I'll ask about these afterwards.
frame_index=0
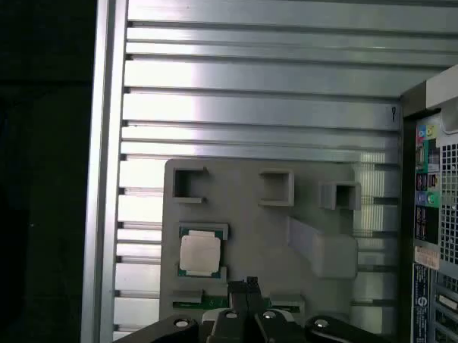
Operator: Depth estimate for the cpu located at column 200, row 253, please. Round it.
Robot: 13 in
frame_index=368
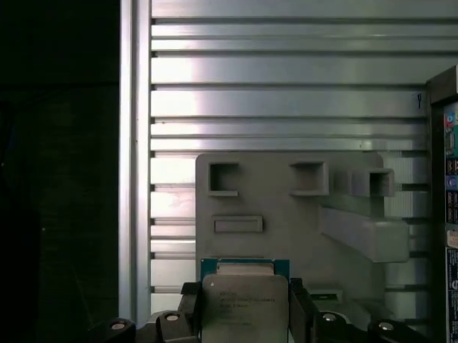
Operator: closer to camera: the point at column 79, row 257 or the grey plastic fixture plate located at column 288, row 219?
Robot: the grey plastic fixture plate located at column 288, row 219
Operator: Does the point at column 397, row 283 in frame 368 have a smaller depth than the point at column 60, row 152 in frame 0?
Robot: yes
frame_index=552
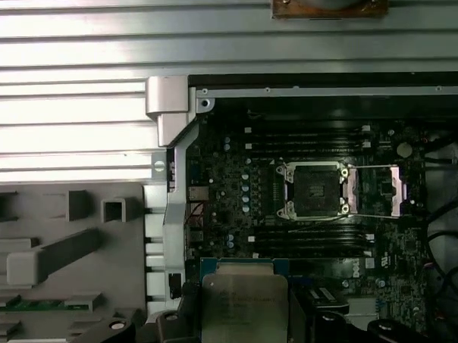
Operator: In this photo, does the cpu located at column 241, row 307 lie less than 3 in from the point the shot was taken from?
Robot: no
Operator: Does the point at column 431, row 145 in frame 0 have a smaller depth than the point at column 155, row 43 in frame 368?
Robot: yes
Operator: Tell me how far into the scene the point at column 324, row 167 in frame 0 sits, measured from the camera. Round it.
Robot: 14 in
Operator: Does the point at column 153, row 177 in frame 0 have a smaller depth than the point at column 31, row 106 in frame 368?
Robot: yes
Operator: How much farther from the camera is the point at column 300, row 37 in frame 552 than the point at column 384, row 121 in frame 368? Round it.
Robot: 2 in
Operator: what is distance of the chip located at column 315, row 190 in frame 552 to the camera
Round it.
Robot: 15 in
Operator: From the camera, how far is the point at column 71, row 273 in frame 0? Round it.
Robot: 46 in
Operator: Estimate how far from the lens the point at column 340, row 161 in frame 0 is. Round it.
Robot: 14 in
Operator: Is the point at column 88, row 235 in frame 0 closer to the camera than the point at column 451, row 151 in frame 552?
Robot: yes
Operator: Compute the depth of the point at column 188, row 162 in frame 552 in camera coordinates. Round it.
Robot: 10 in
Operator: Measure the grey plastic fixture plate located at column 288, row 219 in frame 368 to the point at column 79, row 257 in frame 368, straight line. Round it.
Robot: 43 in
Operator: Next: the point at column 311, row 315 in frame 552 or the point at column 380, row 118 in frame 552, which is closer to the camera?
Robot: the point at column 311, row 315 in frame 552
